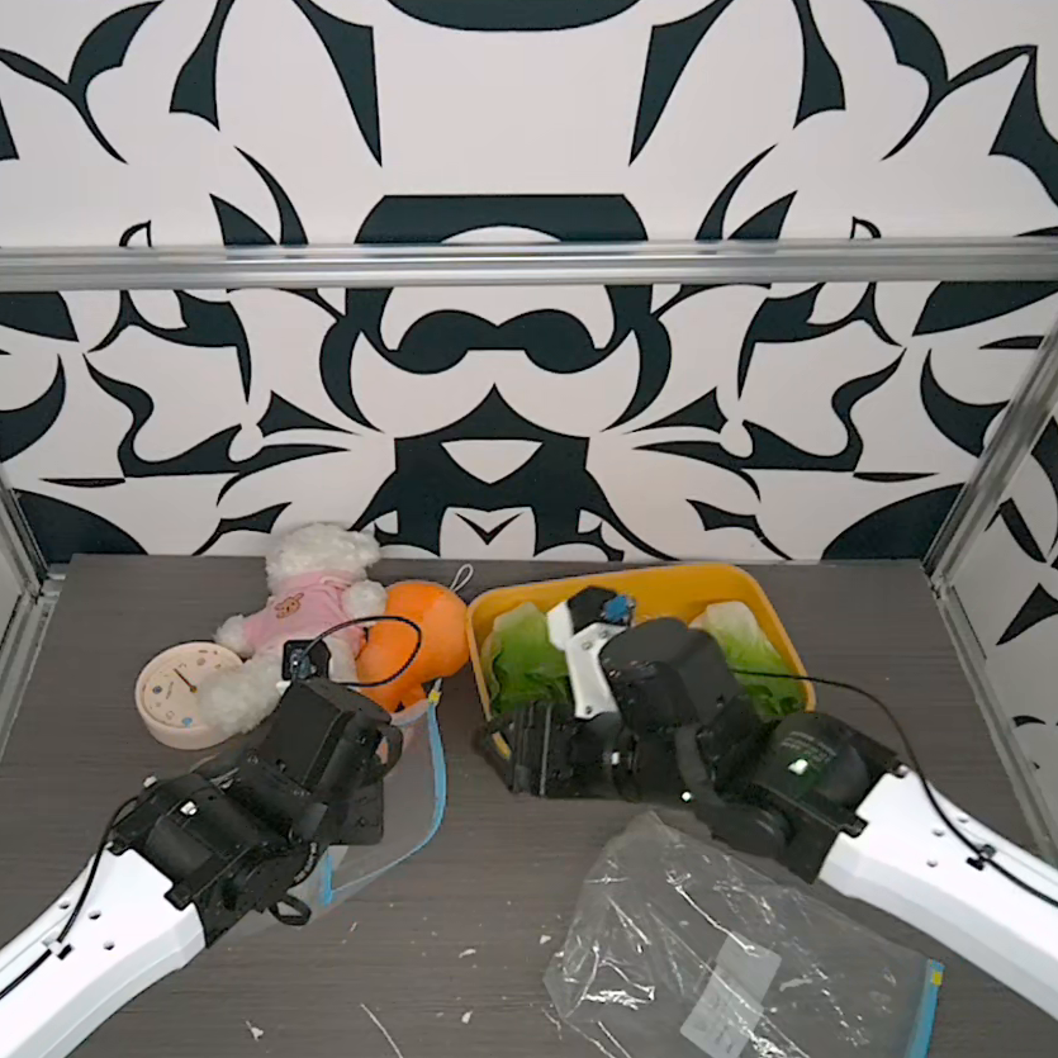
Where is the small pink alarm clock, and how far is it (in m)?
(169, 708), 1.051 m
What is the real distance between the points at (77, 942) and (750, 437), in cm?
96.1
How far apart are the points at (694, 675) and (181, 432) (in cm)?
78.5
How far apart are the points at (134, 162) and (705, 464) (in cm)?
70.8
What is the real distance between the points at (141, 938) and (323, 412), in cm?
76.7
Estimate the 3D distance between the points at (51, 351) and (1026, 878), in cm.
101.5
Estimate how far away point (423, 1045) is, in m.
0.857
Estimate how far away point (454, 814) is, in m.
0.800
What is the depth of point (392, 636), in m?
1.079
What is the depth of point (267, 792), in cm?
56.2
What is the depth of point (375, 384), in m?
1.076
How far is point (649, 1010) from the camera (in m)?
0.867
